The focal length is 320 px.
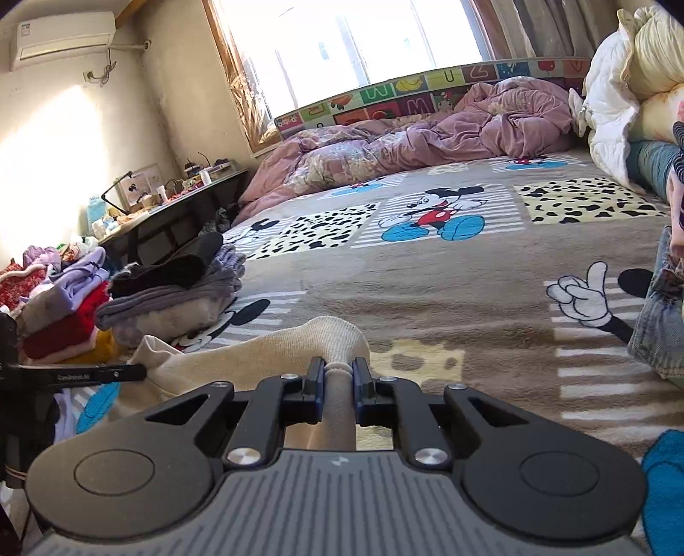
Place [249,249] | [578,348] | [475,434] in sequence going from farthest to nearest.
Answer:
[249,249]
[578,348]
[475,434]

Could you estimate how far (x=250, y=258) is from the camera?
2.344ft

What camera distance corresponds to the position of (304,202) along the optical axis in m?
1.154

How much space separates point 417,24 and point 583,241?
155.6 centimetres

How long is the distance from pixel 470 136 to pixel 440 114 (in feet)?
1.006

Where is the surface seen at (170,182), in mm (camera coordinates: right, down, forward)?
(-1141, -728, 1875)

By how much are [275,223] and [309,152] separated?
625mm

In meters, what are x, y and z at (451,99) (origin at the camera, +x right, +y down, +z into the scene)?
(0.543, -0.901, 1.255)

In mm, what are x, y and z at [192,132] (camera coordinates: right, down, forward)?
(-1039, -1120, 1909)

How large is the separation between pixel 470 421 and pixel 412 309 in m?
0.274

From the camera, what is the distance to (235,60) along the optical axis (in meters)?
1.523

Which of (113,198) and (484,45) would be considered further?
(113,198)

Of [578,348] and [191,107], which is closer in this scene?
[578,348]

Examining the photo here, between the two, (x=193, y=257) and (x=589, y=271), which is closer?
(x=589, y=271)

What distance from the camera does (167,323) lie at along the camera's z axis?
44.1 cm

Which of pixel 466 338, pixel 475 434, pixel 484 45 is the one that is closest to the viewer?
pixel 475 434

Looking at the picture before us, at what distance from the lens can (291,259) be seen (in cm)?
61.6

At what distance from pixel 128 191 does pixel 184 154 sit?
0.534 metres

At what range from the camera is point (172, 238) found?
6.707 feet

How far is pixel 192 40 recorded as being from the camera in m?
1.512

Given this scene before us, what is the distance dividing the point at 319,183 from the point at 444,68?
33.04 inches

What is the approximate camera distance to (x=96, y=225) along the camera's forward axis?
134.8 cm

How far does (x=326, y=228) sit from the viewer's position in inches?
29.49
